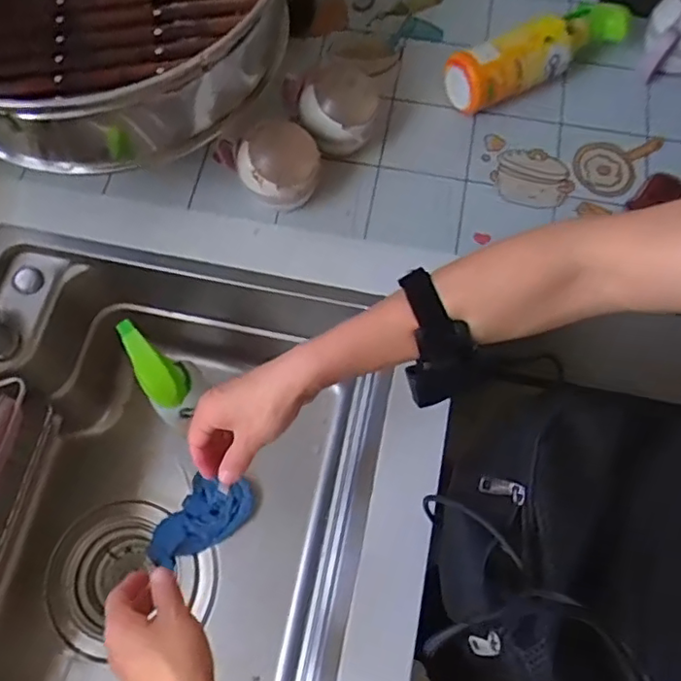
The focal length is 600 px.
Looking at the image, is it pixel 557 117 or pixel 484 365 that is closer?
pixel 484 365

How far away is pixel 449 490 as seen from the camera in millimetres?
502

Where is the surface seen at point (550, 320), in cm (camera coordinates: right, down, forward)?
(14.3, -1.4, 41.1)

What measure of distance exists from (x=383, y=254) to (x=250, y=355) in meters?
0.237

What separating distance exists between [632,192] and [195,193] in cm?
48.2

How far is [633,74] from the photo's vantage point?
0.729 meters

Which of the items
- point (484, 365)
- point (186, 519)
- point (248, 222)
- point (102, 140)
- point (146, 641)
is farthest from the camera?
point (186, 519)

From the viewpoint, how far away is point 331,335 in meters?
0.420

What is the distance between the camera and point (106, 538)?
740mm

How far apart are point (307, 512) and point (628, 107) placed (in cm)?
65.4

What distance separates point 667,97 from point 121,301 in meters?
0.713

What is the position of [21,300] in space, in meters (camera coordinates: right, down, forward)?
(-0.349, -0.044, 0.643)

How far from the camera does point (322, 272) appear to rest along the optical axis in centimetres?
66.4

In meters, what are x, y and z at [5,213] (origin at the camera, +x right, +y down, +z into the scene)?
(-0.388, -0.147, 0.682)

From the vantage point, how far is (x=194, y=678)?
0.358m

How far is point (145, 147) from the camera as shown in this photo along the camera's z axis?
2.186ft

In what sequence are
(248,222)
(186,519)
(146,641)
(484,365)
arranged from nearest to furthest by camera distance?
(146,641)
(484,365)
(248,222)
(186,519)

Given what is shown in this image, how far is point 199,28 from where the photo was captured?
0.626 meters

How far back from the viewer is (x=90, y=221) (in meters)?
0.689

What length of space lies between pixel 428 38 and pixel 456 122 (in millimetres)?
152

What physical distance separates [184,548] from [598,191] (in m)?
0.645

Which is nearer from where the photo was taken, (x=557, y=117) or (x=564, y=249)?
(x=564, y=249)

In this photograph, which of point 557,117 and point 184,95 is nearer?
point 184,95
